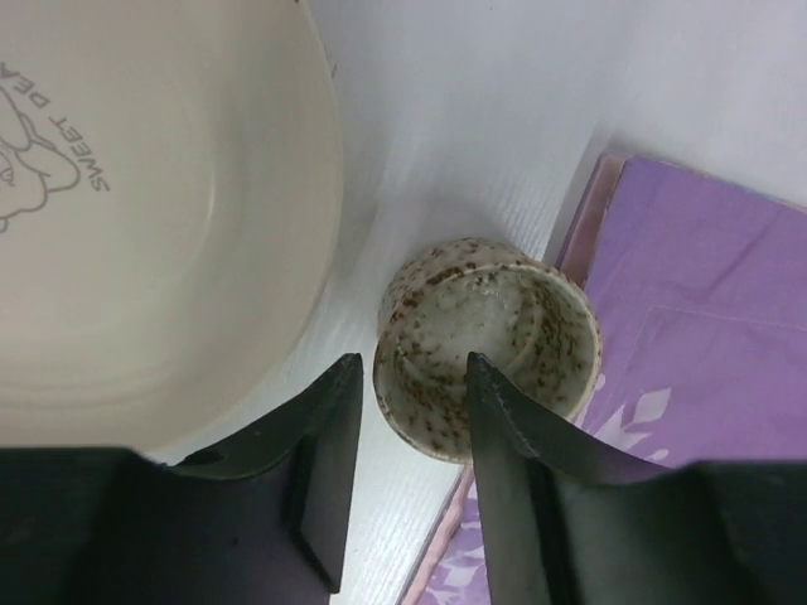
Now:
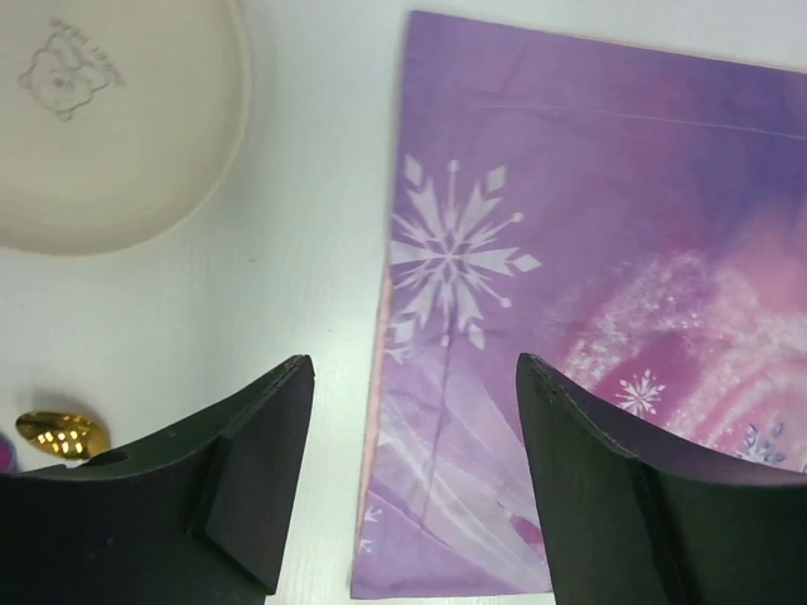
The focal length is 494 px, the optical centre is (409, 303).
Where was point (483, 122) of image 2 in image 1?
[667, 330]
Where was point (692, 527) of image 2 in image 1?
on the gripper
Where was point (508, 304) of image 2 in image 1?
hidden
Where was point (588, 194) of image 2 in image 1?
[765, 437]
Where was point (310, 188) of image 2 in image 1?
hidden
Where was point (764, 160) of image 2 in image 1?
out of view
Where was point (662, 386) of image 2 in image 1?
out of view
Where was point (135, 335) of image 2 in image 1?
hidden
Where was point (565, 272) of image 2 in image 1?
hidden
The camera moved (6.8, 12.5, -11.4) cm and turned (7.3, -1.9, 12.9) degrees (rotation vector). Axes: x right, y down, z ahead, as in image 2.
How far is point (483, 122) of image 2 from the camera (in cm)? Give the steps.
Match in image 1: (667, 330)
Lens distortion: small
Corrected for the turn = (667, 330) rotated by (-7.3, 1.9, -12.9) degrees = (697, 332)
Parallax in x = 697 - 483 = 214 px
Pixels from centre = 697 - 409 = 288 px
Depth = (focal length * move right - pixels from centre * move ahead) / parallax = (494 * 6.8 - 288 * (-11.4)) / 214 = (3359.2 - (-3283.2)) / 214 = 6642.4 / 214 = 31.0 cm
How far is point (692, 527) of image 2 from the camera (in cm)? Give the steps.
Match in image 1: it moves with the camera, so can't triangulate
Estimated depth ~ 5.5 cm
